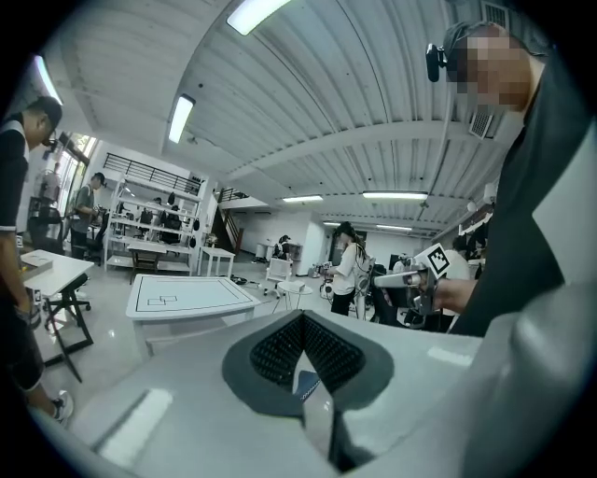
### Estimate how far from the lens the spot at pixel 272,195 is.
471 cm.

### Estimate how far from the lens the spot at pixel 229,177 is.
351 cm.

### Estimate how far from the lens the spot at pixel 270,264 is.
297 cm.

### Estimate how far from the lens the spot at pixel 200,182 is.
676 cm.

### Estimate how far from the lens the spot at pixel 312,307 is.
280 cm.

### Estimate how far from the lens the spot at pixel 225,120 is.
164 cm.

